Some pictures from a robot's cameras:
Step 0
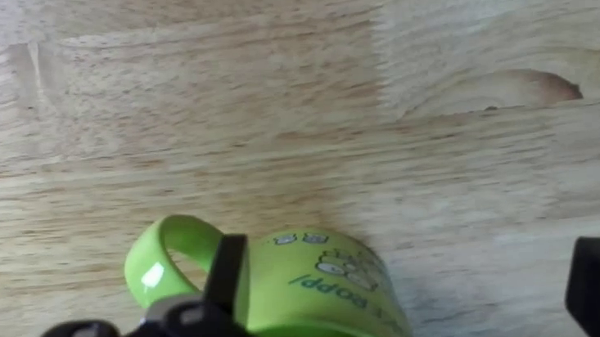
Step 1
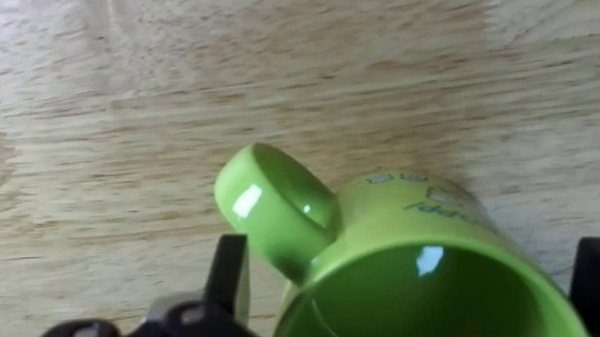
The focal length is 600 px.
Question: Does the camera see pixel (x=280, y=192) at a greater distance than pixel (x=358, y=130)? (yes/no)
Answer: no

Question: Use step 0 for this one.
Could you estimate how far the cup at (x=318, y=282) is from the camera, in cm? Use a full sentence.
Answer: As far as I can tell, the cup at (x=318, y=282) is 20.0 cm from the camera.

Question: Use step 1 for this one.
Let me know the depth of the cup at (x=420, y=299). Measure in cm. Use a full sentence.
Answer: The camera is separated from the cup at (x=420, y=299) by 23.0 cm.

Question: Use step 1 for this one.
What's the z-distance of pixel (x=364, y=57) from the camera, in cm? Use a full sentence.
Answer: The estimated depth of pixel (x=364, y=57) from the camera is 23.2 cm.

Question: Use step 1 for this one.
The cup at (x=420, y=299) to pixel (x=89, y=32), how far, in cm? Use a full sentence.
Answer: The estimated distance from pixel (x=89, y=32) to the cup at (x=420, y=299) is 16.5 cm.

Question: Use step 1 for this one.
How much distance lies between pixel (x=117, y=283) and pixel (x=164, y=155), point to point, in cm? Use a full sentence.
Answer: The direct distance between pixel (x=117, y=283) and pixel (x=164, y=155) works out to 6.0 cm.

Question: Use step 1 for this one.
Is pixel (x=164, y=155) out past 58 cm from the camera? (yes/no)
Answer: no

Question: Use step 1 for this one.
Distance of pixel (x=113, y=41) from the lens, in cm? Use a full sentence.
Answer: Pixel (x=113, y=41) appears at a camera distance of 23.7 cm.

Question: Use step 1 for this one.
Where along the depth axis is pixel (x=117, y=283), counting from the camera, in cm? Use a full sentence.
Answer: The camera sees pixel (x=117, y=283) at a depth of 25.5 cm.

